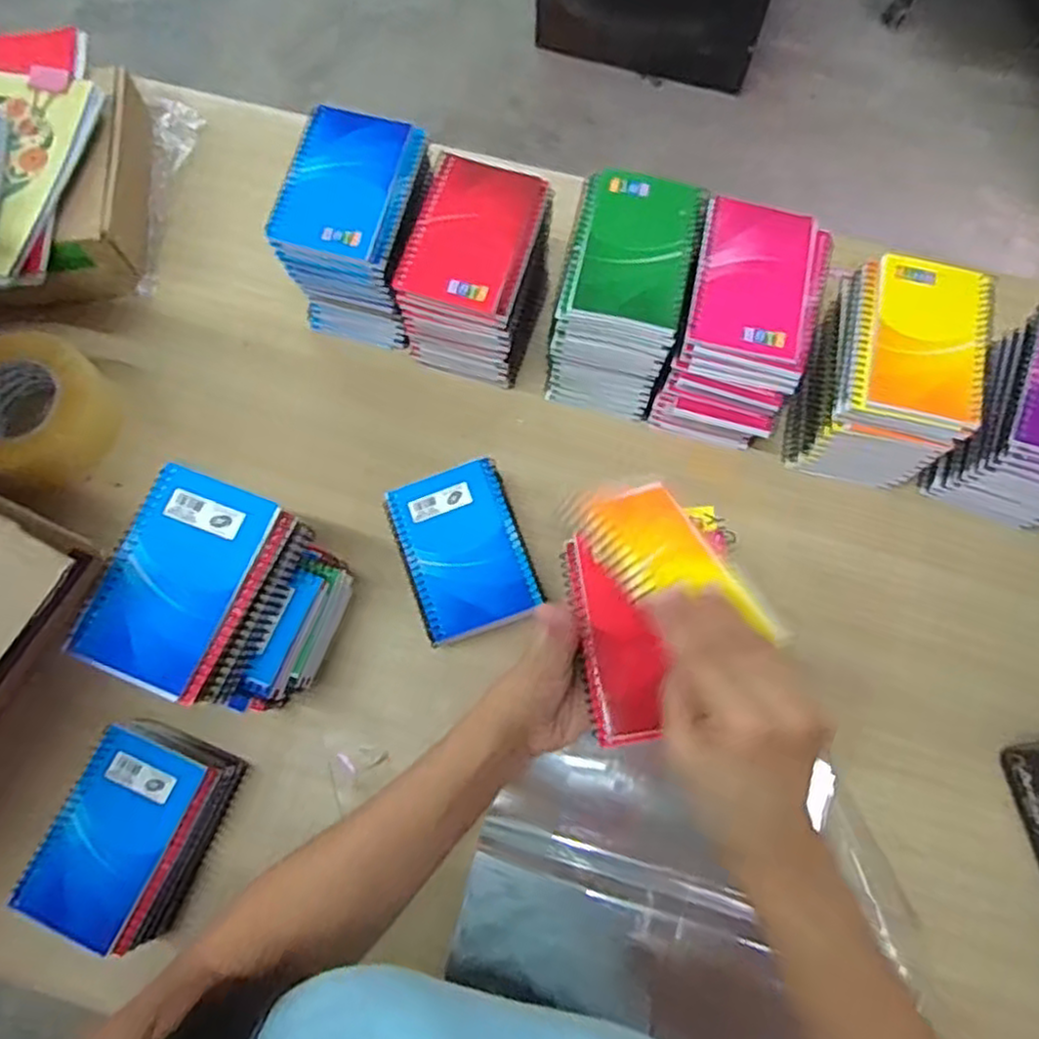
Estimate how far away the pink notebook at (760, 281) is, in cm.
54.0
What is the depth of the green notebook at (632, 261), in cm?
54.4
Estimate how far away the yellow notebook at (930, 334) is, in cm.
53.7
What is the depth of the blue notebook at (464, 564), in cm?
57.9
